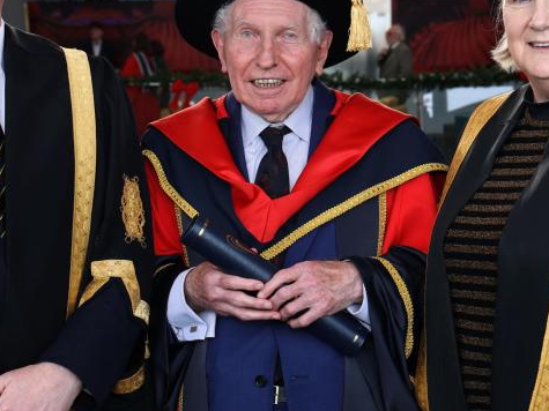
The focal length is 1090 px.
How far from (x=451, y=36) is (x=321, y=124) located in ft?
52.0

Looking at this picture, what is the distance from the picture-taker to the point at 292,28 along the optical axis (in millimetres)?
2826

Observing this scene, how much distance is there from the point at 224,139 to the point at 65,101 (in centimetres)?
51

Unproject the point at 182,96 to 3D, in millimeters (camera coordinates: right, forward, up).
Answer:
(-930, 10991, 1095)

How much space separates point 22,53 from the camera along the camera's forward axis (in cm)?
259

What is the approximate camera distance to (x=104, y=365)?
2406 mm

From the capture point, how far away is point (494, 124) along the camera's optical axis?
2725mm

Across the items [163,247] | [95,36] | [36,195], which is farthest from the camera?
[95,36]

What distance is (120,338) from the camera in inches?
96.6

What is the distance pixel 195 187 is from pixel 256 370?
506 mm

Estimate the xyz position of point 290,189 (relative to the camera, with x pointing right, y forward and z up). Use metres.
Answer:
(0.04, 2.84, 0.04)

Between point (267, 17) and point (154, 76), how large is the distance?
340 inches

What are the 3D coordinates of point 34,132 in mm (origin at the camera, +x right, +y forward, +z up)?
(-550, 2494, 167)

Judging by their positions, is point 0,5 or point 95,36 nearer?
point 0,5

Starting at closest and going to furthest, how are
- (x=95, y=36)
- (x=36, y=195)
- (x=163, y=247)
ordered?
(x=36, y=195)
(x=163, y=247)
(x=95, y=36)

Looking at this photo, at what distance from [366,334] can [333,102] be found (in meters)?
0.68

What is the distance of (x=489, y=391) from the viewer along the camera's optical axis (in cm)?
252

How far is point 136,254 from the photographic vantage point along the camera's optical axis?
8.51 feet

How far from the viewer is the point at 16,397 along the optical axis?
2281 millimetres

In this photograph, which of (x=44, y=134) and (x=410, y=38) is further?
(x=410, y=38)

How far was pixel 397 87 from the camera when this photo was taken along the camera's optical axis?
406 inches

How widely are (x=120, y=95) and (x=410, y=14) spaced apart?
15.9 m

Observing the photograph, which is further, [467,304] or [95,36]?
[95,36]
